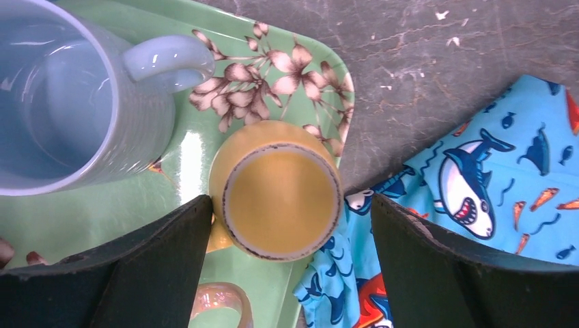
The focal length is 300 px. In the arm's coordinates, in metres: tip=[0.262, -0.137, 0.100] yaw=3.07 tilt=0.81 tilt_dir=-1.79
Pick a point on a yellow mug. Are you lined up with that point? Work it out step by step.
Yellow mug: pixel (276, 193)
Going straight down, the gripper lands at: (290, 201)
Gap right in the image ≈ -0.010 m
Gap up in the image ≈ 0.008 m
Image right, in the arm's axes = (cos(yaw), sin(yaw)) = (cos(3.07), sin(3.07)) = (-0.997, 0.072)
Image up, in the arm's axes = (-sin(yaw), cos(yaw)) = (-0.072, -0.997)
Move = gap right × image right + gap up × image up = -0.010 × (-0.997, 0.072) + 0.008 × (-0.072, -0.997) = (0.009, -0.009) m
Goal = tip + move = (0.262, -0.137) + (0.009, -0.009) = (0.271, -0.146) m
Length of the move = √(0.009² + (-0.009)²) = 0.013 m
Lined up (within 0.02 m)? 0.013 < 0.02, so yes
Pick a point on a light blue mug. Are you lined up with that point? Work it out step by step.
Light blue mug: pixel (89, 85)
Going straight down, the gripper lands at: (290, 201)
Gap right in the image ≈ -0.129 m
Gap up in the image ≈ 0.070 m
Image right, in the arm's axes = (cos(yaw), sin(yaw)) = (cos(3.07), sin(3.07)) = (-0.997, 0.072)
Image up, in the arm's axes = (-sin(yaw), cos(yaw)) = (-0.072, -0.997)
Move = gap right × image right + gap up × image up = -0.129 × (-0.997, 0.072) + 0.070 × (-0.072, -0.997) = (0.124, -0.079) m
Goal = tip + move = (0.262, -0.137) + (0.124, -0.079) = (0.386, -0.216) m
Length of the move = √(0.124² + (-0.079)²) = 0.147 m
Lined up (within 0.02 m)? 0.147 ≥ 0.02, so no
